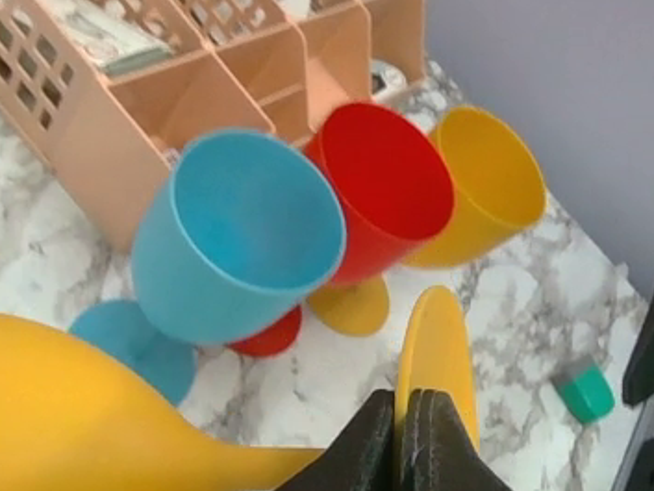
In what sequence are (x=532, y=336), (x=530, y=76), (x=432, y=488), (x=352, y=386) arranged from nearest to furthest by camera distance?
1. (x=432, y=488)
2. (x=352, y=386)
3. (x=532, y=336)
4. (x=530, y=76)

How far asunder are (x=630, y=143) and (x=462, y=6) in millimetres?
217

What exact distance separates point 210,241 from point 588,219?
0.542 meters

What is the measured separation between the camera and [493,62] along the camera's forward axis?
815mm

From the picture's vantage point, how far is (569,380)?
2.120ft

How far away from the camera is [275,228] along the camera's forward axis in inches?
15.94

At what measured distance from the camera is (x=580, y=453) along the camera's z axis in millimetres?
634

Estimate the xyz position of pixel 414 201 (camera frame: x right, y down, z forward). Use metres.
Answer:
(0.050, -0.025, 0.455)

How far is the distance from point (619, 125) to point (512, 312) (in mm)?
241

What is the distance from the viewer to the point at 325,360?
0.548 m

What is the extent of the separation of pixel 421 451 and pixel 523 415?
1.788 ft

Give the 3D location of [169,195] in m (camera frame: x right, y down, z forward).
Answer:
(-0.061, -0.019, 0.334)

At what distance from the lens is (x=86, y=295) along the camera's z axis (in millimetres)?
482

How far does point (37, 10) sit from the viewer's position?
454 mm

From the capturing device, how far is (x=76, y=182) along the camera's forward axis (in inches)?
19.72

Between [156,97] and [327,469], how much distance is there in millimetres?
433

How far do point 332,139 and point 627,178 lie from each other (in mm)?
467

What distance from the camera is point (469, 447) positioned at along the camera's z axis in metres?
0.107

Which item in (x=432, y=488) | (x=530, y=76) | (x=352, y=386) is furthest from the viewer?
(x=530, y=76)

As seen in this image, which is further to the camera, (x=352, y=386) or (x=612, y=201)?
(x=612, y=201)

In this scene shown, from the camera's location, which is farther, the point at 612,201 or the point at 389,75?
the point at 612,201

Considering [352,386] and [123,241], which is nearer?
[123,241]

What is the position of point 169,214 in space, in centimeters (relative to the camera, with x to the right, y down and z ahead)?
(-6.1, -1.2, 33.4)
